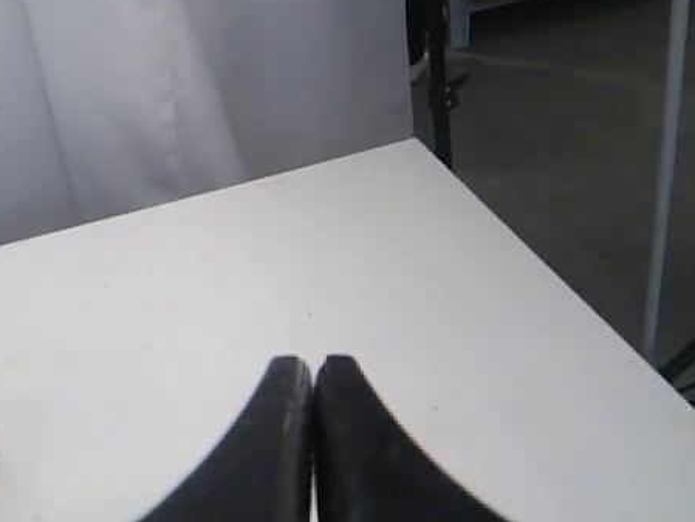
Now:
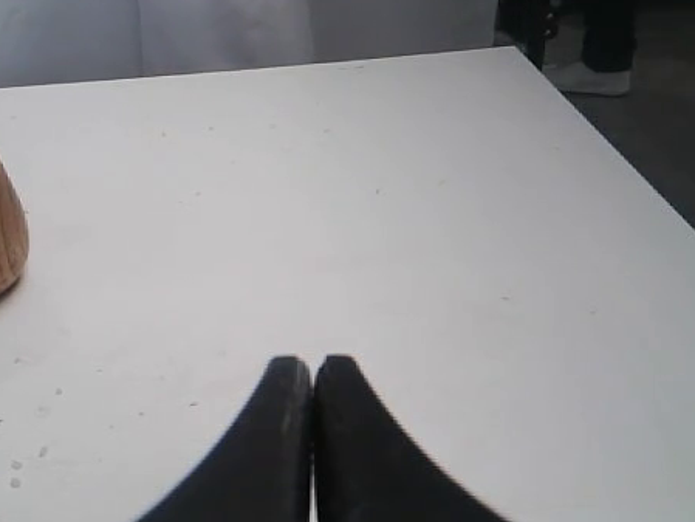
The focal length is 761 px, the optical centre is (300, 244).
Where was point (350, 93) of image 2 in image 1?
[270, 212]
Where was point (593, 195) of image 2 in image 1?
[495, 285]
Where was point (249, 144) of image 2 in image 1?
[184, 283]
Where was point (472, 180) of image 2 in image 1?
[388, 287]
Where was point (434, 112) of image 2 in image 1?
[347, 219]
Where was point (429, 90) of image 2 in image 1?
[341, 197]
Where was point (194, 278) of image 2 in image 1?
[149, 436]
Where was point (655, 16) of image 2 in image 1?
[557, 32]
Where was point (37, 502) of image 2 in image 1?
out of view
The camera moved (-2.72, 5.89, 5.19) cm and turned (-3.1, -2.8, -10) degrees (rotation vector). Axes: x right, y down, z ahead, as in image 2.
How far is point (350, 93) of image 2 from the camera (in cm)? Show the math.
In image 1: (270, 212)
Lens distortion: small
Corrected for the turn = (270, 212) rotated by (3.1, 2.8, 10) degrees = (317, 169)
Shift in y = 169 - 93 = 76 px
Pixels from centre = 169 - 244 = -75 px
Depth = (focal length * move down - pixels from centre * move ahead) / shift = (761 * 5.89 - (-75) * 5.19) / 76 = (4482.29 - (-389.25)) / 76 = 4871.54 / 76 = 64.1 cm
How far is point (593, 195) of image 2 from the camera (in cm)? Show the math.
In image 1: (495, 285)
Lens distortion: small
Corrected for the turn = (495, 285) rotated by (3.1, 2.8, 10) degrees = (528, 281)
Shift in y = 281 - 195 = 86 px
Pixels from centre = 281 - 244 = 37 px
Depth = (focal length * move down - pixels from centre * move ahead) / shift = (761 * 5.89 - 37 * 5.19) / 86 = (4482.29 - 192.03) / 86 = 4290.26 / 86 = 49.9 cm
